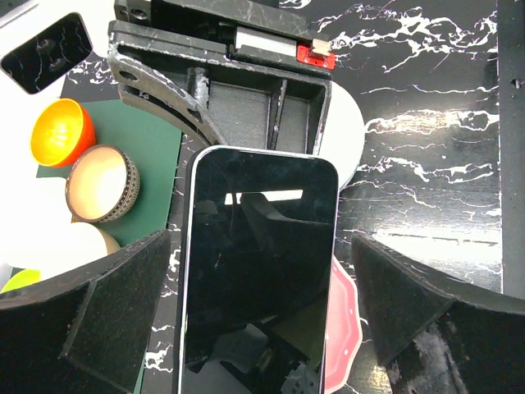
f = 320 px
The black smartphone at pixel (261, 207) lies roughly 1.7 centimetres from the fingertips.
